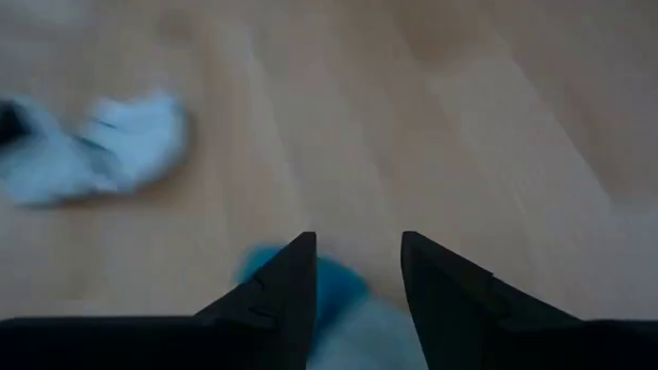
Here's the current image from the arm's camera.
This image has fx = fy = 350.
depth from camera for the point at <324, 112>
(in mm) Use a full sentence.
The picture puts the point at <324, 112> at a depth of 201 millimetres.
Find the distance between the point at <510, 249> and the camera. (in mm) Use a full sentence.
Measured from the camera, the point at <510, 249> is 154 millimetres away.
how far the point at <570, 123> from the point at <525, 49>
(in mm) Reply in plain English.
Straight-line distance, the point at <570, 123> to the point at <525, 49>: 46 millimetres.
